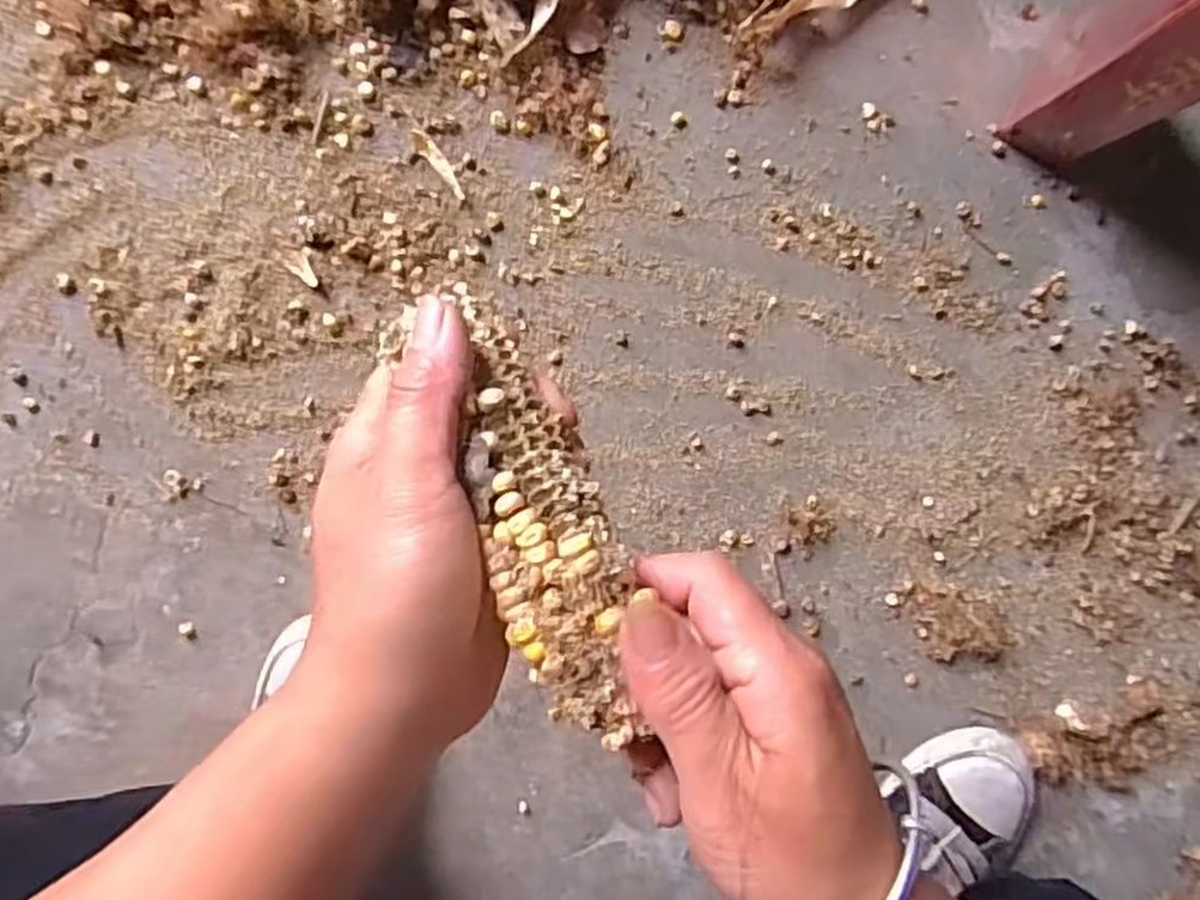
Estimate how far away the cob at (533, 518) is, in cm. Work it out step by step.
Endpoints: (460, 285), (616, 751)
True size ≈ 13.6 cm
Size in the image = √((616 - 460)² + (751 - 285)²) = 491 px
Focal length ≈ 800 px
Distance = focal length · true size / size in the image = 800 · 13.6 / 491 = 22.2 cm
